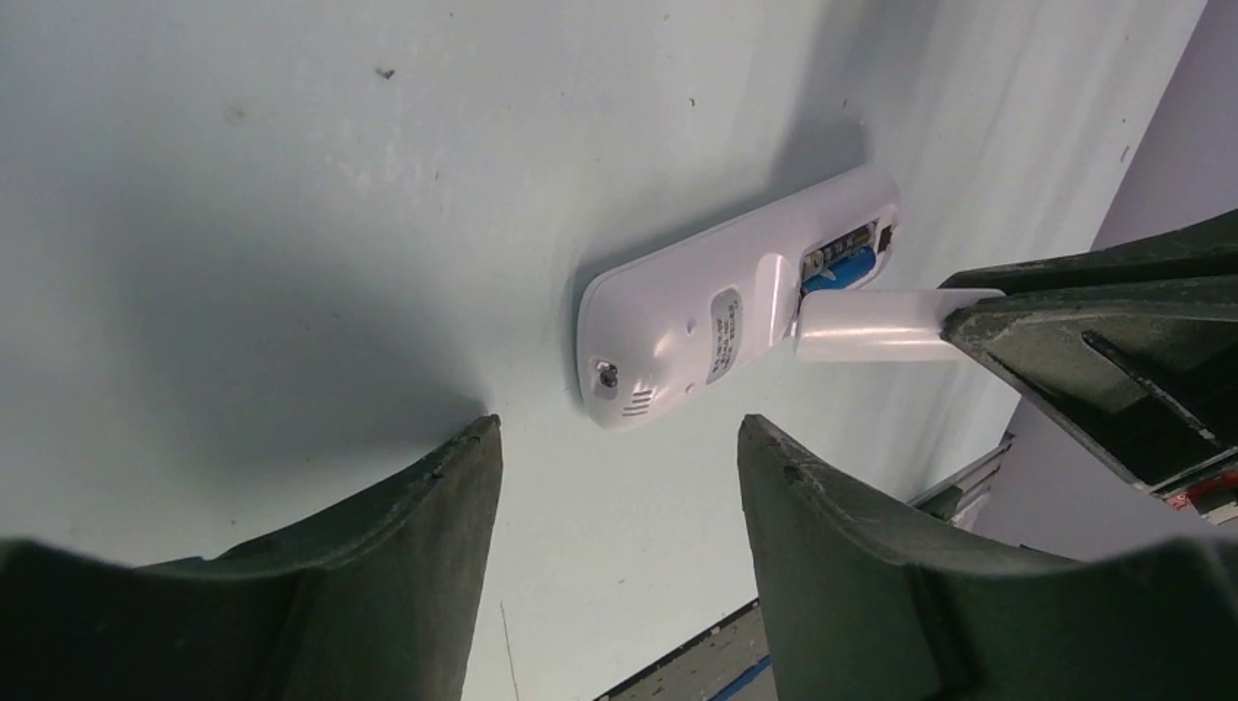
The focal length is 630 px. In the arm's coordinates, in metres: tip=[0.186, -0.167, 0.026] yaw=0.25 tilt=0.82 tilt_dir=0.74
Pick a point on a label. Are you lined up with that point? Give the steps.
Label: at (724, 310)
Going straight down, the gripper lands at: (558, 393)
Error right in the picture ≈ 0.039 m
Error up in the picture ≈ 0.019 m
Picture right, in the arm's axes = (cos(yaw), sin(yaw)) = (cos(0.25), sin(0.25)) = (0.969, 0.247)
Picture up, in the arm's axes = (-sin(yaw), cos(yaw)) = (-0.247, 0.969)
Move = error right · picture right + error up · picture up = 0.039 · (0.969, 0.247) + 0.019 · (-0.247, 0.969) = (0.033, 0.028) m
New position = tip + move = (0.186, -0.167) + (0.033, 0.028) = (0.219, -0.139) m
Length of the move = √(0.033² + 0.028²) = 0.043 m
Lined up (within 0.02 m)? 0.043 ≥ 0.02, so no
